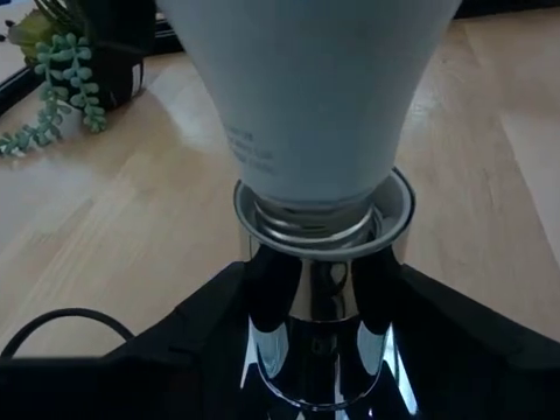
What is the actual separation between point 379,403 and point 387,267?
56mm

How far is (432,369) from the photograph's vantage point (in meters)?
0.078

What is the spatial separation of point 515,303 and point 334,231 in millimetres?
109

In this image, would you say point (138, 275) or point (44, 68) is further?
point (44, 68)

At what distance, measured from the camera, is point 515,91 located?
25.5 cm

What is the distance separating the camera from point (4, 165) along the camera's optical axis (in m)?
0.318

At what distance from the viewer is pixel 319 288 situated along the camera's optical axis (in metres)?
0.081

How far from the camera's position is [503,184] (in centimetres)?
19.4

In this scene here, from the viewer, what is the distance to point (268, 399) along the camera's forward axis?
0.383 ft

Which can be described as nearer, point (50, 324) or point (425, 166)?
point (50, 324)

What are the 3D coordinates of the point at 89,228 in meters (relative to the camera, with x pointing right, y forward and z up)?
(-0.118, 0.233, -0.011)

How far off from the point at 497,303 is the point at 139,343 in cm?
13.5

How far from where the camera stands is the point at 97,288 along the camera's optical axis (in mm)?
194

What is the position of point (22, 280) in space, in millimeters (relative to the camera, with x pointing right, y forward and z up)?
(-143, 210, -39)

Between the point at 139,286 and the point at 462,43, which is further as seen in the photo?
the point at 462,43

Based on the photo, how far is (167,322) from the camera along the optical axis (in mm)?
70

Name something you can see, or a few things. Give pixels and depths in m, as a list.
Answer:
- socket (319,333): 0.090 m

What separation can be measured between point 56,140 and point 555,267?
1.204 ft
